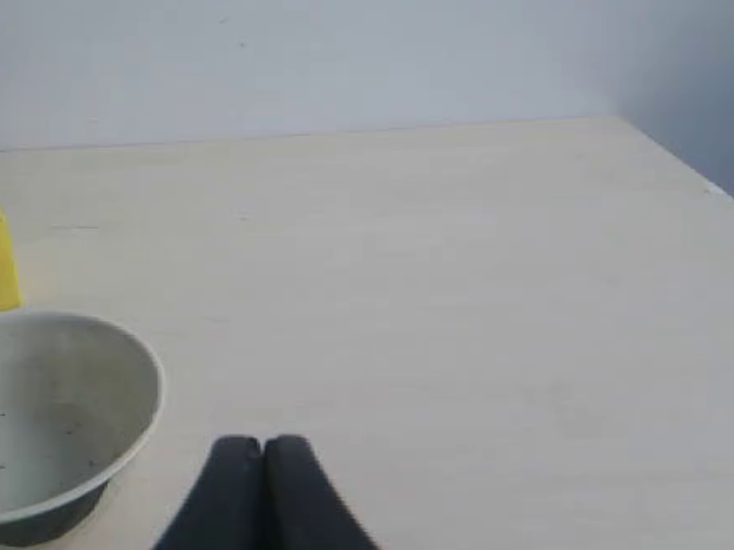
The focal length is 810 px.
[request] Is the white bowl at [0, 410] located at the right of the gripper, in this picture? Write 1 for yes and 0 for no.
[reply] 0
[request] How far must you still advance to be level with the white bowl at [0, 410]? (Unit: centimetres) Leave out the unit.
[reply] 21.9
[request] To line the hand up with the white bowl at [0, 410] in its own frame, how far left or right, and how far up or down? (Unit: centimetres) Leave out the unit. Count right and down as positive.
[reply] -11.2, 11.2
